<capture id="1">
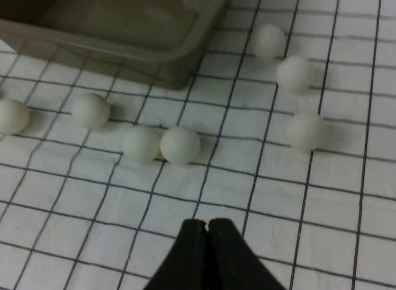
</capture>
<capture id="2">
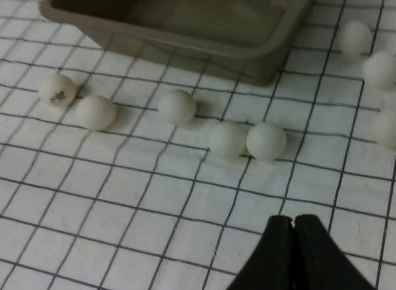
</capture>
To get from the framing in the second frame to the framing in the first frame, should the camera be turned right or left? Right
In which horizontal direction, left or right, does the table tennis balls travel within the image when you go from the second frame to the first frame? Left
